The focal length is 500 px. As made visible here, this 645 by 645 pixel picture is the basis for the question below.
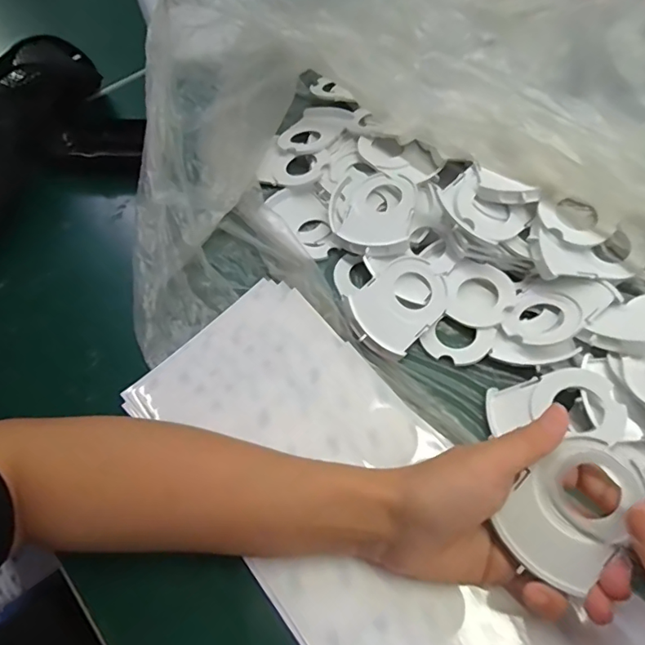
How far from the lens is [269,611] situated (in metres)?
0.295

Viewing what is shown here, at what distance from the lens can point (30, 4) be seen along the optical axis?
0.995 meters

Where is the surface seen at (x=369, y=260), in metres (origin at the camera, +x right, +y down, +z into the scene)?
(0.037, -0.049, 0.393)

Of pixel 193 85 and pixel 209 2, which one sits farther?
pixel 193 85

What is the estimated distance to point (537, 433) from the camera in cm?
27.1

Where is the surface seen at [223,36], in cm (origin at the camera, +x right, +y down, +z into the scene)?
(-8.5, -24.5, 40.9)

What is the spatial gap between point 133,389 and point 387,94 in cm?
31.8

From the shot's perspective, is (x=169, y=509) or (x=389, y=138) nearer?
(x=169, y=509)

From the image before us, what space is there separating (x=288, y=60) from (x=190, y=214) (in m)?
0.186

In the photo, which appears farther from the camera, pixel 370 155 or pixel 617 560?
pixel 370 155

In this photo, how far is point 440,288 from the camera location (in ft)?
1.255

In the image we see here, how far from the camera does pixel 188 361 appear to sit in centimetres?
37.0

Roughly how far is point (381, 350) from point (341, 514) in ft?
0.421

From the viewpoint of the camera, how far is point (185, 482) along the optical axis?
0.895 feet

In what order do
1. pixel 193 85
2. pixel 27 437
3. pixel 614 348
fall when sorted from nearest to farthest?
pixel 27 437 < pixel 614 348 < pixel 193 85

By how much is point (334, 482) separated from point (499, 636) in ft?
0.400

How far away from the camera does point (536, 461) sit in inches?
10.88

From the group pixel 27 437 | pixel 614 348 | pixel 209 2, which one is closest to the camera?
pixel 27 437

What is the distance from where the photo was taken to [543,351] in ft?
1.159

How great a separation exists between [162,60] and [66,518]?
1.152 feet

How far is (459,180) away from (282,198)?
154 millimetres

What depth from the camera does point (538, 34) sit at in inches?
16.78

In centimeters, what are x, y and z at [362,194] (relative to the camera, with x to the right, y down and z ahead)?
(3.4, -10.9, 41.7)
